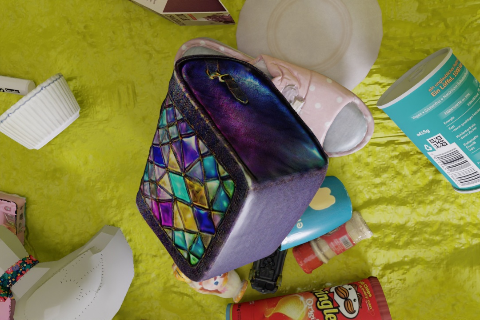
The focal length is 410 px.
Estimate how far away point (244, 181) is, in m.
0.420
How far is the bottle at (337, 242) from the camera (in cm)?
56.7
